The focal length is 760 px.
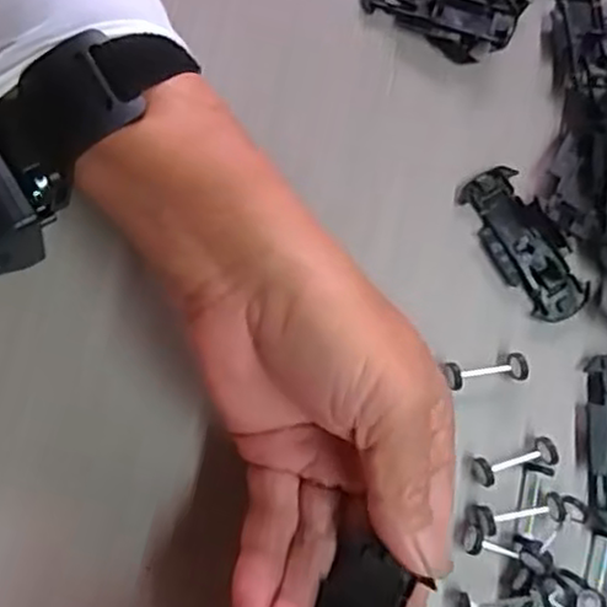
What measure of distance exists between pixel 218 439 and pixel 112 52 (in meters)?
0.15

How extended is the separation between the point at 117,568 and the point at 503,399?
0.526 ft

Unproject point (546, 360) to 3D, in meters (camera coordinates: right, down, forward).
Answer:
(0.095, 0.021, 0.322)

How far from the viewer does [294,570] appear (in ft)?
0.83

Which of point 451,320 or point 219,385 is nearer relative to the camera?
point 219,385

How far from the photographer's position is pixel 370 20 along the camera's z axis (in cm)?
32.6

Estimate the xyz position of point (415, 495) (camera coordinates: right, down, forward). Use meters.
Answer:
(0.032, 0.055, 0.240)

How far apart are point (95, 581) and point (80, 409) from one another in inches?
2.39

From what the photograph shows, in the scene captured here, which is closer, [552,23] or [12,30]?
[12,30]

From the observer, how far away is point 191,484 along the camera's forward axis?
291 millimetres

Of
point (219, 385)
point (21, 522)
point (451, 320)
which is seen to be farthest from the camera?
point (451, 320)

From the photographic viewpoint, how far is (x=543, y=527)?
30.8 centimetres

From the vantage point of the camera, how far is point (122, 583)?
0.928 feet

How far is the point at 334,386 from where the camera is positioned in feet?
0.74

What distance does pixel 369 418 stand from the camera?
231mm

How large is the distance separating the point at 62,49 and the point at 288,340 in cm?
12.0

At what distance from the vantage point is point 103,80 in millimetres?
236

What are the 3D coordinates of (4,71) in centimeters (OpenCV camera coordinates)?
(-10.2, -7.9, 24.1)

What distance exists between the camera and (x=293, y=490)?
26.5cm

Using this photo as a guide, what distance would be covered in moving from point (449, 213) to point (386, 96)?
0.06 meters

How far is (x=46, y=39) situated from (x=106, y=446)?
5.96 inches

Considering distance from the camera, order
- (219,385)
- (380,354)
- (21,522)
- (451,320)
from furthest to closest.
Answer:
(451,320) → (21,522) → (219,385) → (380,354)
